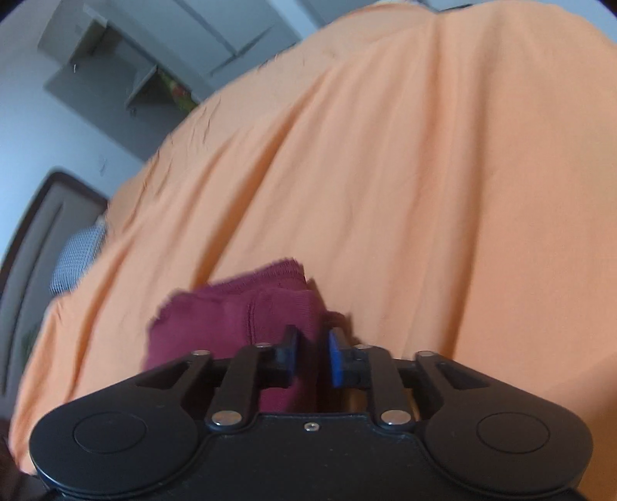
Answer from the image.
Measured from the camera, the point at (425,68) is 213 millimetres away.
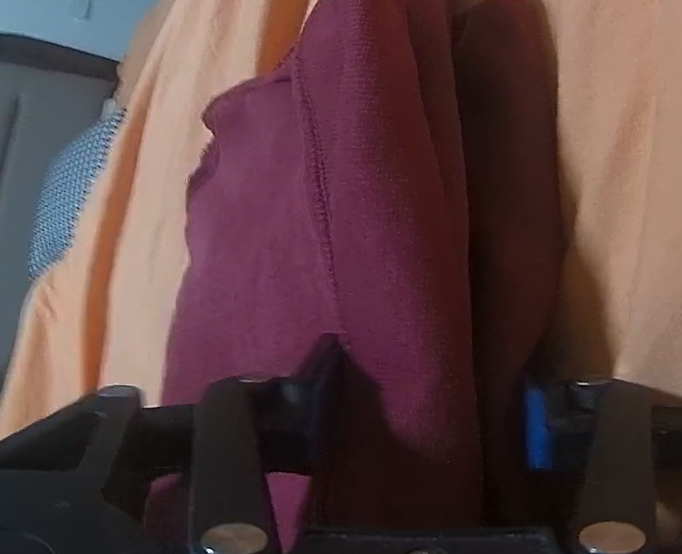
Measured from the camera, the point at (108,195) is 612 millimetres away.
